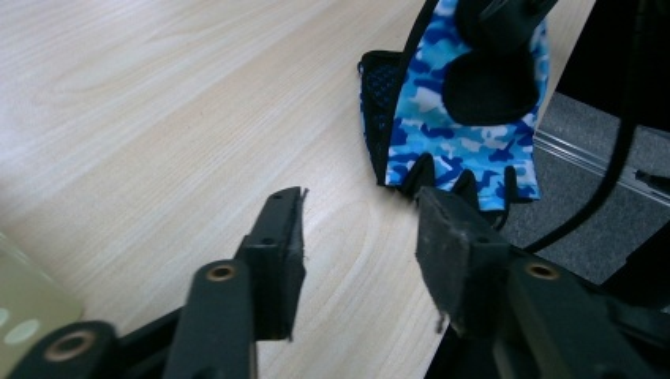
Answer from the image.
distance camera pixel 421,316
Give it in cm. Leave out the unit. 15.1
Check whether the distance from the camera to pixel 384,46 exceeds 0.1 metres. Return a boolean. True
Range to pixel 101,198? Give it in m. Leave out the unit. 0.169
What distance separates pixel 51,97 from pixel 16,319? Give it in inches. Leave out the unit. 6.0
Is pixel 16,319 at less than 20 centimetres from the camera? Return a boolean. True
